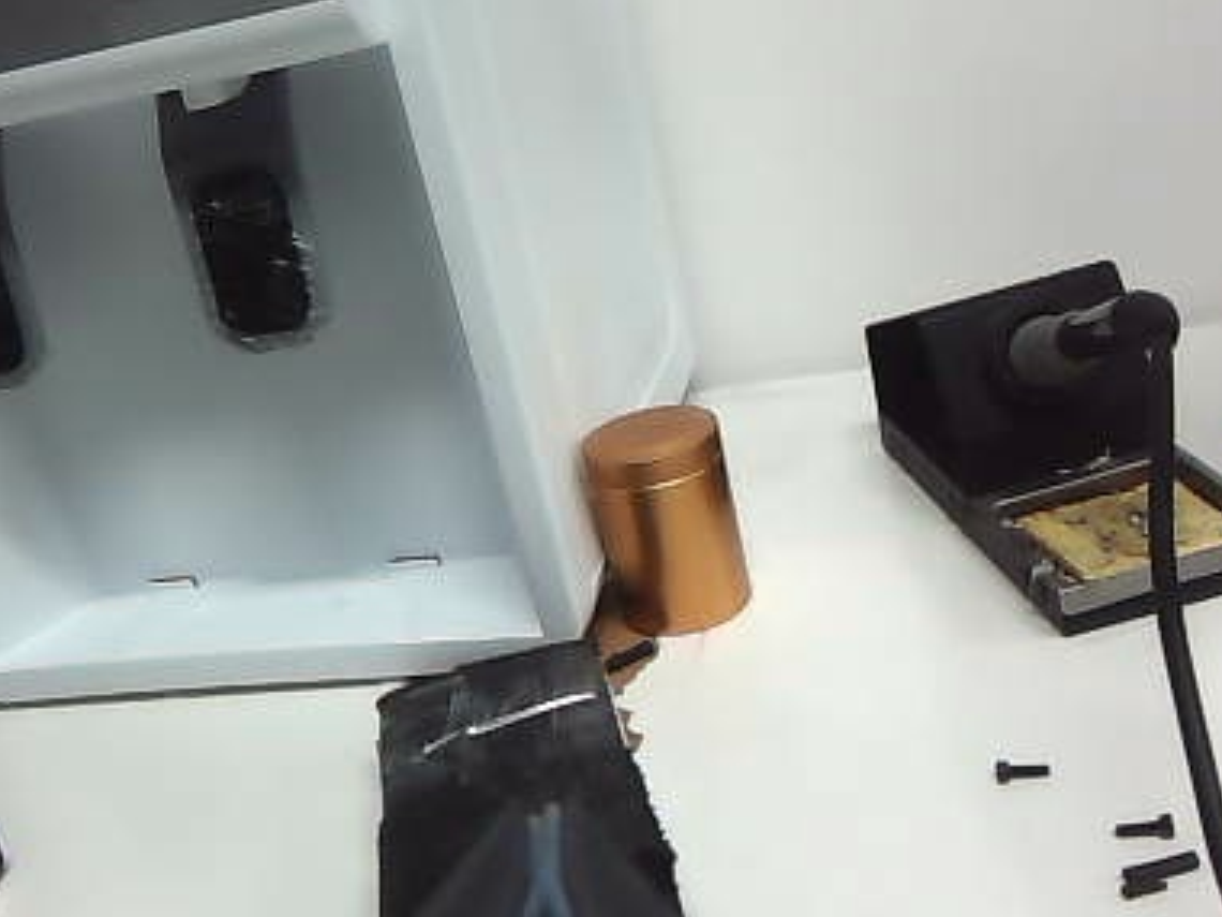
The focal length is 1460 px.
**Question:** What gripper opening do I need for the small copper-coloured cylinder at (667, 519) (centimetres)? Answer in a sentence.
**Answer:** For the small copper-coloured cylinder at (667, 519), the width is 4.4 centimetres.

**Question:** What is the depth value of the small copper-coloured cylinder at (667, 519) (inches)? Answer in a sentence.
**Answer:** The small copper-coloured cylinder at (667, 519) is at a depth of 18.2 inches.

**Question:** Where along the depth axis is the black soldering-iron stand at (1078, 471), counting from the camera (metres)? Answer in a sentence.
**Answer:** In camera coordinates, the black soldering-iron stand at (1078, 471) has a depth of 0.486 metres.

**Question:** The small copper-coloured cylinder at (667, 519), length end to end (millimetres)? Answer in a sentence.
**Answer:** The longest measurement of the small copper-coloured cylinder at (667, 519) is around 75 millimetres.

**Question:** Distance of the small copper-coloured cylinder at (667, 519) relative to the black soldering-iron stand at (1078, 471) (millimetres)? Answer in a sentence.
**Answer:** Going straight from the black soldering-iron stand at (1078, 471) to the small copper-coloured cylinder at (667, 519) covers 141 millimetres.

